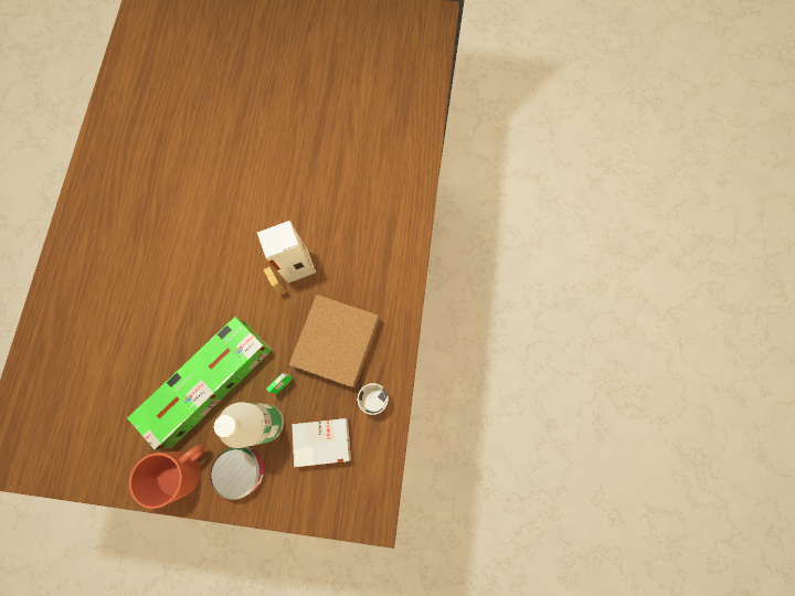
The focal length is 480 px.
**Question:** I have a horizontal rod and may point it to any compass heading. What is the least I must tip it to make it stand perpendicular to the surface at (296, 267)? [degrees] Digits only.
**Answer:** 0

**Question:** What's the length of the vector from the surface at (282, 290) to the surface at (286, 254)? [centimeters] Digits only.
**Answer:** 12.7

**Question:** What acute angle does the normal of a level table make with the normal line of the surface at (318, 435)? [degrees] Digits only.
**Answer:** 0

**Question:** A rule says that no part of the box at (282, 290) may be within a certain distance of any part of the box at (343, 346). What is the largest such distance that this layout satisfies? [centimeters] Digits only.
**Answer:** 6.6

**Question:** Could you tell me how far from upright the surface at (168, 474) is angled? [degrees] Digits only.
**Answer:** 90

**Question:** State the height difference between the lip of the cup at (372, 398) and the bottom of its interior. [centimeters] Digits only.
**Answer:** 3.6

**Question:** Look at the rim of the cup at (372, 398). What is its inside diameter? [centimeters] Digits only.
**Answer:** 5.0

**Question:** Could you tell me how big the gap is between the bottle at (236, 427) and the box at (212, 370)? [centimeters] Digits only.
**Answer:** 5.5

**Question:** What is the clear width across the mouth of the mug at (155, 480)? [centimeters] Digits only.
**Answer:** 7.8

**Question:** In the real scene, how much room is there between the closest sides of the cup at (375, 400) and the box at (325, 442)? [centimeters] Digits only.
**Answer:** 3.1

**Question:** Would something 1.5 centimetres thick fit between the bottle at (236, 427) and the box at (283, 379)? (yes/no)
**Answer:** yes

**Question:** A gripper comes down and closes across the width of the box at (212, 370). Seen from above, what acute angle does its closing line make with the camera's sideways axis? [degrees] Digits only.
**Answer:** 48

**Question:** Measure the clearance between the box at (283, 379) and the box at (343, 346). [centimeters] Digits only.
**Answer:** 1.5

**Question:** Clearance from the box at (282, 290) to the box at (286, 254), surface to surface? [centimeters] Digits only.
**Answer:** 1.0

